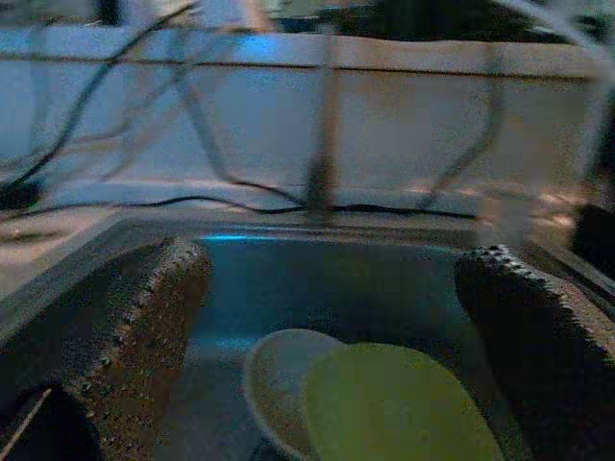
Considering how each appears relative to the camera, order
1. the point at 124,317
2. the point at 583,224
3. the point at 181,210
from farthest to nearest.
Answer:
the point at 181,210 > the point at 583,224 > the point at 124,317

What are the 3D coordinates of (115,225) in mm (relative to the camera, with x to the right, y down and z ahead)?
(-243, 1, 498)

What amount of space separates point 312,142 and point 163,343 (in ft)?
1.547

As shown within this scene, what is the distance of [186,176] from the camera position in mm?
550

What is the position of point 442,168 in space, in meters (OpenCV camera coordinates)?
(0.187, -0.076, 0.533)

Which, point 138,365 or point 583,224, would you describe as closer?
point 138,365

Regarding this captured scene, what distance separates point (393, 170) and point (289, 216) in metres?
0.156

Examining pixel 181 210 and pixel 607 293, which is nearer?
pixel 607 293

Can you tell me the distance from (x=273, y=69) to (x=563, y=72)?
358mm

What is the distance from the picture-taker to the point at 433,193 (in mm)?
544

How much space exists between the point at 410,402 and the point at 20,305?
1.274 ft

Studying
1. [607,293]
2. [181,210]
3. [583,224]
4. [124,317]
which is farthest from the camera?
[181,210]

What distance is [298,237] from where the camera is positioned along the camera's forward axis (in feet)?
1.590

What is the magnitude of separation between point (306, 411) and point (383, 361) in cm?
12.8

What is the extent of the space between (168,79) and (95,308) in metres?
0.486

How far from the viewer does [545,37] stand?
1.531ft

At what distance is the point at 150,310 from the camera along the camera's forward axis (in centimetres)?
7.0

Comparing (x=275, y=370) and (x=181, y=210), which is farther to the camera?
(x=181, y=210)

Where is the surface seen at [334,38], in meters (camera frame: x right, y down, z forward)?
(0.034, -0.219, 0.461)

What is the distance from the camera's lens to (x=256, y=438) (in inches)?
16.24

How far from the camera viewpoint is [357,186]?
0.550m

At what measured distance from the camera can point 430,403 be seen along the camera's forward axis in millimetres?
431

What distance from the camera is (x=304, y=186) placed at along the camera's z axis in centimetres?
55.0
